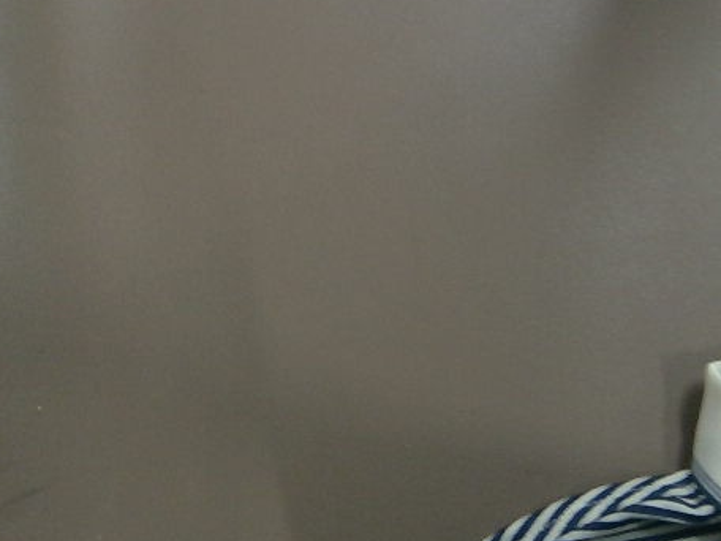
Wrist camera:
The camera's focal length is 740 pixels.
Q: Based on this photo, what's the distance between the surface at (713, 538) and the surface at (315, 394) (cm)? No need to be exact. Just the number.
A: 16
Q: Need to know the nearer one: the surface at (600, 16) or the surface at (11, 438).
A: surface at (11, 438)
Q: I'm checking: the surface at (543, 117) further than 70 cm from the camera?
A: No
Q: depth from camera for the surface at (315, 394)
Report lengths in cm. No need to be exact. Just the number.
A: 29
Q: How far does the surface at (713, 538) lie from the point of view of this shot (cm)? No need to be exact. Just the number.
A: 27
